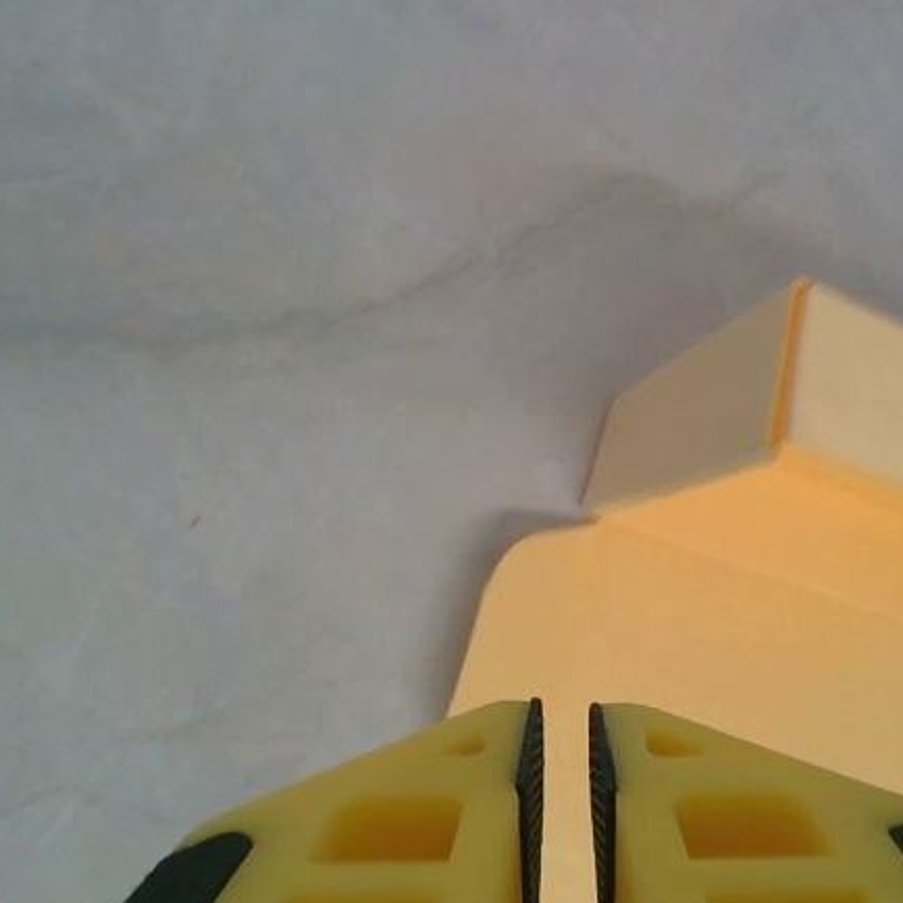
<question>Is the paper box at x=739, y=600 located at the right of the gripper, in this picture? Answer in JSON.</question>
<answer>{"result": true}</answer>
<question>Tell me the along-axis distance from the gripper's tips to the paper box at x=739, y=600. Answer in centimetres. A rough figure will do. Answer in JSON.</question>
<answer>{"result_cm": 16}</answer>
